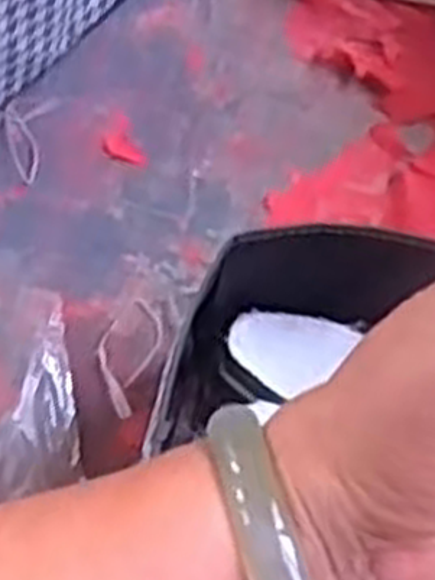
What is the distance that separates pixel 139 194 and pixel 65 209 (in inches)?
2.55

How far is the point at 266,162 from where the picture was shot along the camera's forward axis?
38.84 inches

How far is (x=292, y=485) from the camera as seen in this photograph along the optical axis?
26.6 centimetres

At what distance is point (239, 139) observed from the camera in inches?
39.02

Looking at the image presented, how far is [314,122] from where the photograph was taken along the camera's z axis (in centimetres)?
100.9

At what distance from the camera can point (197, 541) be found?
0.848ft

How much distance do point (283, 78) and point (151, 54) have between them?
0.12 meters

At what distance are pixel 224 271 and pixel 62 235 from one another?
234 millimetres

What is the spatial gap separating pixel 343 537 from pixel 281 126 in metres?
0.77

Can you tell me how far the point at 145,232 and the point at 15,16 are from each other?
203 mm

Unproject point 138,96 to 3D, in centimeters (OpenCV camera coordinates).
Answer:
(-7.0, -17.0, 99.2)

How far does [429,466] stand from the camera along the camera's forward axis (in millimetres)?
249

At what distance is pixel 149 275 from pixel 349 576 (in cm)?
65.2

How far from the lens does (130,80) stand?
1.00 meters

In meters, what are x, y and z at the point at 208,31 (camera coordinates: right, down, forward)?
(-0.008, -0.237, 1.038)

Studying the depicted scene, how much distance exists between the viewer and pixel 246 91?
101.4cm

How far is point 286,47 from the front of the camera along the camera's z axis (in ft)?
3.42

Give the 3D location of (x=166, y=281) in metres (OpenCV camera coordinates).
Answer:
(-0.041, -0.007, 0.913)
